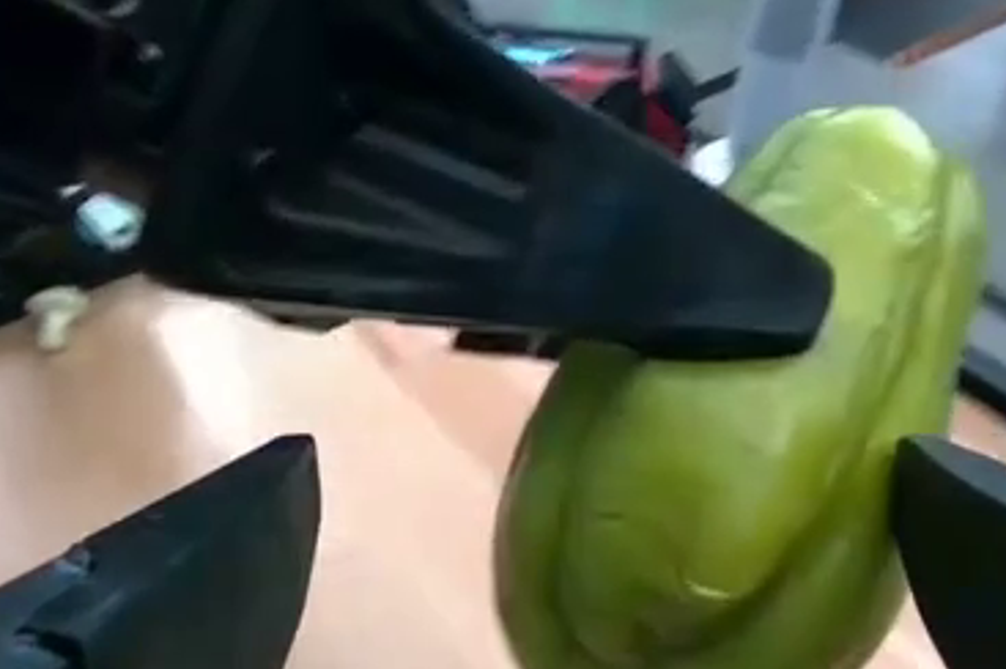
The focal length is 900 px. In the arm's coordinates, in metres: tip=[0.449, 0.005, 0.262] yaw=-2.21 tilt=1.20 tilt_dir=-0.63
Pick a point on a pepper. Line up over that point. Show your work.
Pepper: pixel (752, 459)
Spot straight below the gripper: (603, 491)
Gap right in the image ≈ 0.017 m
Gap up in the image ≈ -0.001 m
Image right, in the arm's axes = (cos(yaw), sin(yaw)) = (cos(-2.21), sin(-2.21)) = (-0.597, -0.803)
Image up, in the arm's axes = (-sin(yaw), cos(yaw)) = (0.803, -0.597)
Move = gap right * image right + gap up * image up = 0.017 * (-0.597, -0.803) + (-0.001) * (0.803, -0.597) = (-0.011, -0.013) m
Target = tip + move = (0.449, 0.005) + (-0.011, -0.013) = (0.438, -0.008) m
Distance to move = sqrt((-0.011)^2 + (-0.013)^2) = 0.017 m
Lined up before moving (within 0.02 m)? 0.017 < 0.02, so yes
